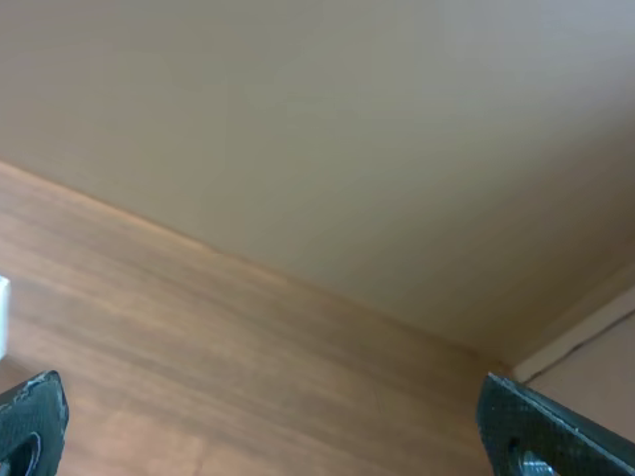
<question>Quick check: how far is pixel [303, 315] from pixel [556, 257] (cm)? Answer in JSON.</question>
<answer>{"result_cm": 36.0}</answer>
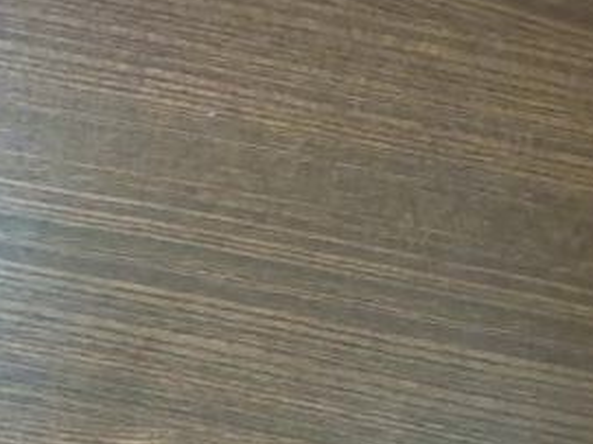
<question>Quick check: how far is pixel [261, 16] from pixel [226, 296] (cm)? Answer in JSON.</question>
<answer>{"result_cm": 9.3}</answer>
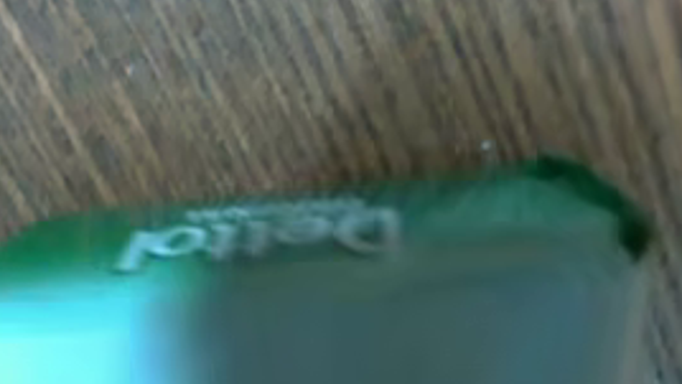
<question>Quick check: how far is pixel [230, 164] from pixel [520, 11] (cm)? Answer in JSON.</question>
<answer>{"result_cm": 3.1}</answer>
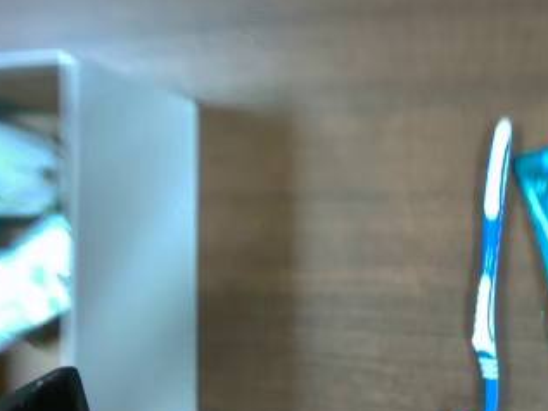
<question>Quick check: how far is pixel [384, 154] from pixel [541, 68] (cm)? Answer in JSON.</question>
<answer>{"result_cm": 9.3}</answer>
